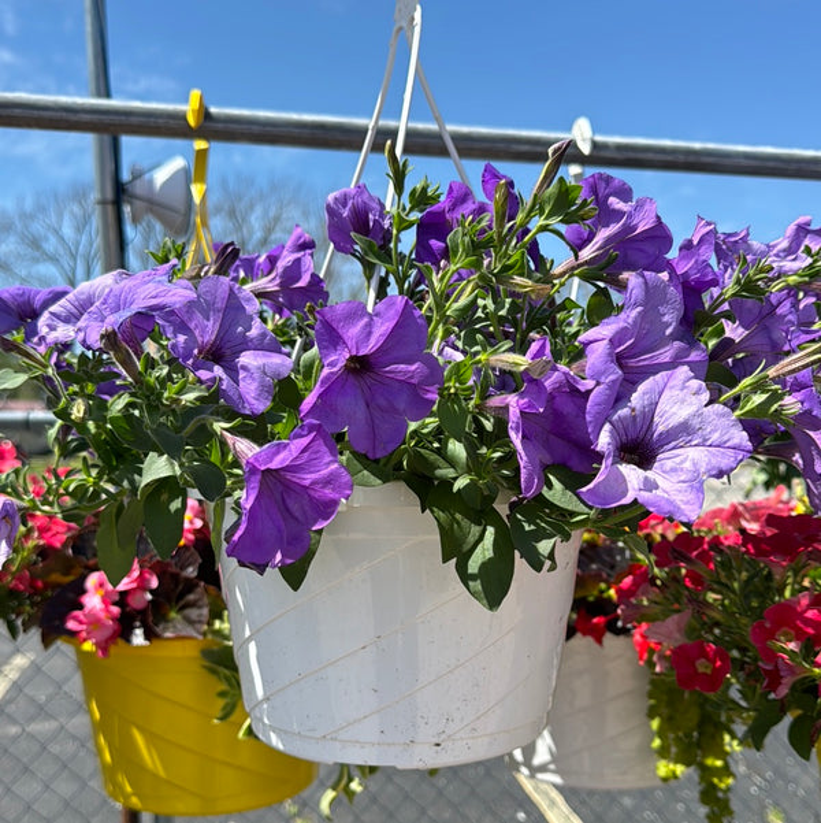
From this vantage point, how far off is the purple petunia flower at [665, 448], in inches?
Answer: Somewhere near 28.9 inches.
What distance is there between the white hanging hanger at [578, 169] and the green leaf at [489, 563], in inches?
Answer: Approximately 22.8 inches.
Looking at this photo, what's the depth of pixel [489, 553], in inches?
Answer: I'd say 31.5 inches.
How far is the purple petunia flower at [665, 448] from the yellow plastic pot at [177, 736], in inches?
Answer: ~23.7 inches
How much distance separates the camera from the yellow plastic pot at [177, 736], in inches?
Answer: 45.0 inches or so.
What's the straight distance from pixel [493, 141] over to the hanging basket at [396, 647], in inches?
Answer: Around 23.6 inches, point to point.
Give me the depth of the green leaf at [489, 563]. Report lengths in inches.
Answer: 31.4 inches from the camera.
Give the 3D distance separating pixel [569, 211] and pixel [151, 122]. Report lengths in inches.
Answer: Approximately 21.0 inches.
